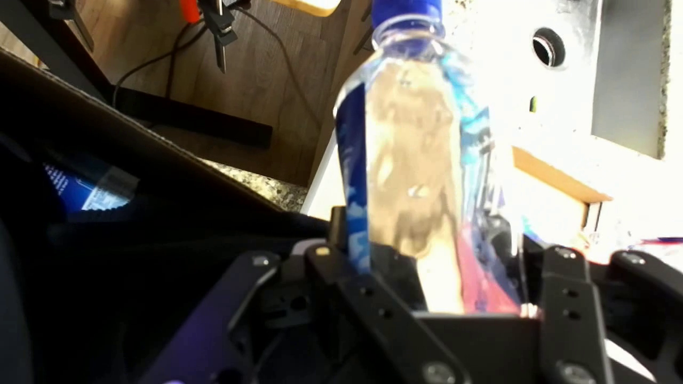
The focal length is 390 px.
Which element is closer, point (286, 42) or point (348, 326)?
point (348, 326)

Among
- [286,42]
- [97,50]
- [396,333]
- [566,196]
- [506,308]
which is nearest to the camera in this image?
[396,333]

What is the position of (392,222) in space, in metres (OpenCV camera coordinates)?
(0.016, 0.010, 0.129)

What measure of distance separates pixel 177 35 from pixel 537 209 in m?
1.25

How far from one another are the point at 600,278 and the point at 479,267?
1.38 inches

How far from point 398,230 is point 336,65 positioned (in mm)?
1426

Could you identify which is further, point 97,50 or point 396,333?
point 97,50

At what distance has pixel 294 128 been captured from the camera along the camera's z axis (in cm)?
136.6

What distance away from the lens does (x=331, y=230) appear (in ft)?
0.47

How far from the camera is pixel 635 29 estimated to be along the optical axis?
0.83 metres

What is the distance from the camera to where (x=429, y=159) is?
0.427ft

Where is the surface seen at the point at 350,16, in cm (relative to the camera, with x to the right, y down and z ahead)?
(2.7, -67.6, 149.6)

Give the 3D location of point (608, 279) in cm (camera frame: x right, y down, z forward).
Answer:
(7.9, 2.6, 11.7)

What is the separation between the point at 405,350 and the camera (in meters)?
0.07

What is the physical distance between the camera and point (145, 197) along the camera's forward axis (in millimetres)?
267

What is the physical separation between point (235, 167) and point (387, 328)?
1.25 meters

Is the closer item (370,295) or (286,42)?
(370,295)

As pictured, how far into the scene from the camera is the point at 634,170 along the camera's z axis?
2.068 ft

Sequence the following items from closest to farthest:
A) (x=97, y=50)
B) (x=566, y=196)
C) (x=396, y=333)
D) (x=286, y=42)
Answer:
(x=396, y=333), (x=566, y=196), (x=97, y=50), (x=286, y=42)

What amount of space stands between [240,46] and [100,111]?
1316mm

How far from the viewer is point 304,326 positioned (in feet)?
0.40

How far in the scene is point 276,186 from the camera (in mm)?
460

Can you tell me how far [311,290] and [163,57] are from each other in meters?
1.38
